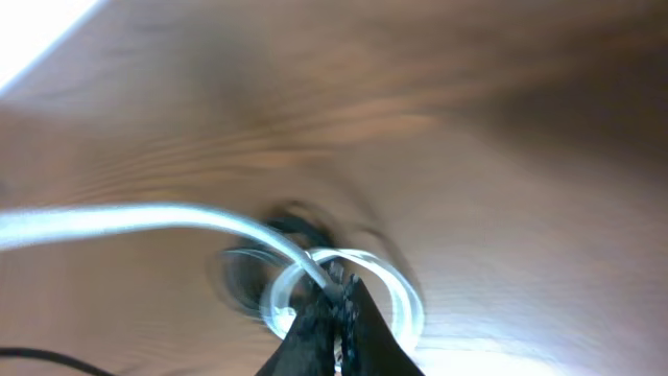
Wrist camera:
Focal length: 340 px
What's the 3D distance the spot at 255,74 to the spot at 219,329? 25.2 centimeters.
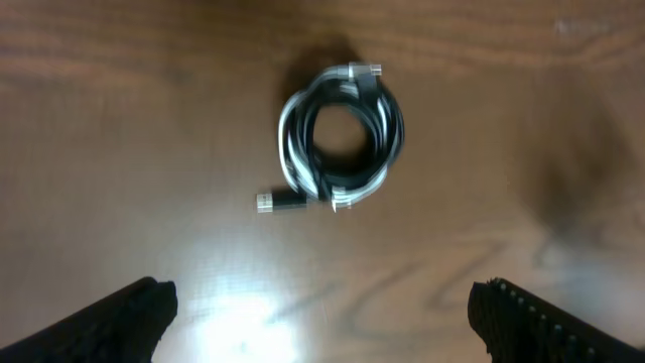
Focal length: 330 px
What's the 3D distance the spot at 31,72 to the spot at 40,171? 6.4 centimeters.
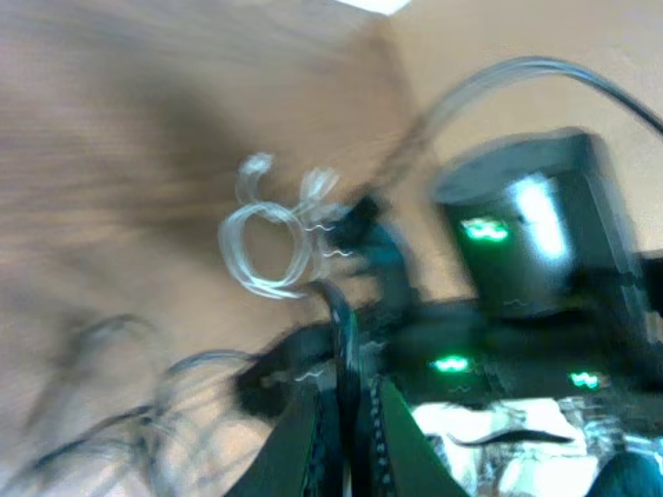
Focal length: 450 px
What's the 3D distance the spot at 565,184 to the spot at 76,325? 37.2 centimeters.
